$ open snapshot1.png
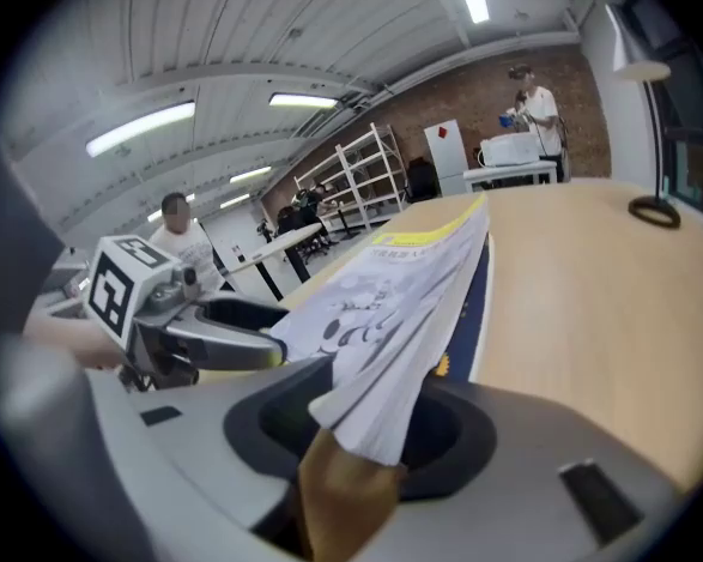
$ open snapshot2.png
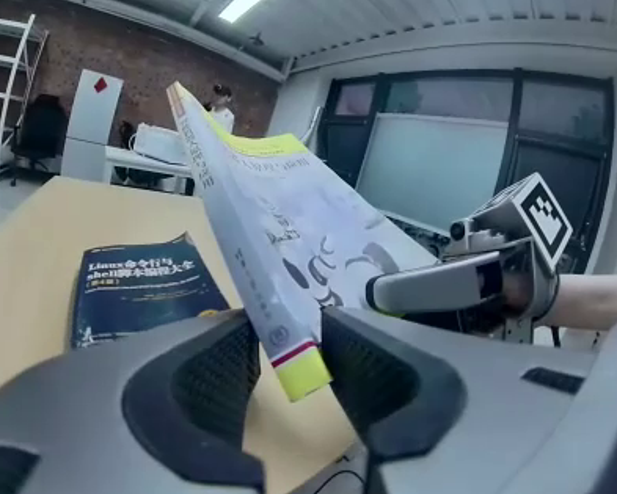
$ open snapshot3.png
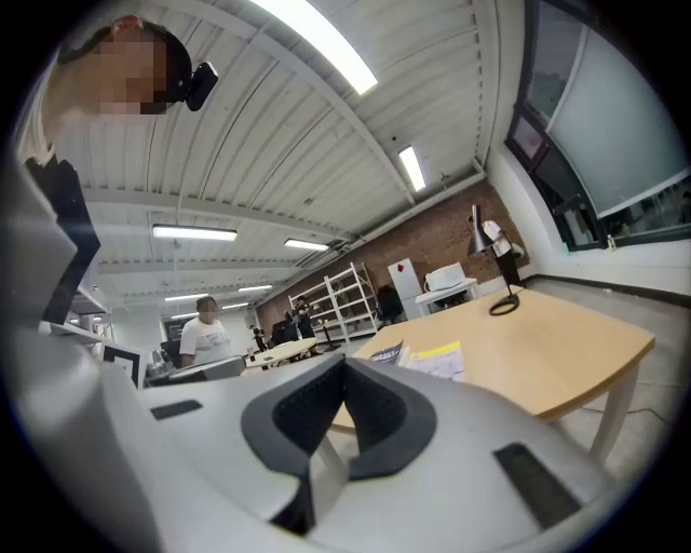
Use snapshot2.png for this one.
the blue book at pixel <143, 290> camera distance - 0.27m.
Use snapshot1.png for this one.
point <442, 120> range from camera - 2.31m.
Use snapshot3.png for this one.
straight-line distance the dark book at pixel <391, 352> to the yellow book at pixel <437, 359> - 0.17m.
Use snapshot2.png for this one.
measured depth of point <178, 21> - 2.16m.
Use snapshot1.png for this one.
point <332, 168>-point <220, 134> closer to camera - Point <220, 134>.
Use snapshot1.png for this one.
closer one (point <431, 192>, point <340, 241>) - Point <431, 192>.
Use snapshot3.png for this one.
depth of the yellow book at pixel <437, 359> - 0.47m.
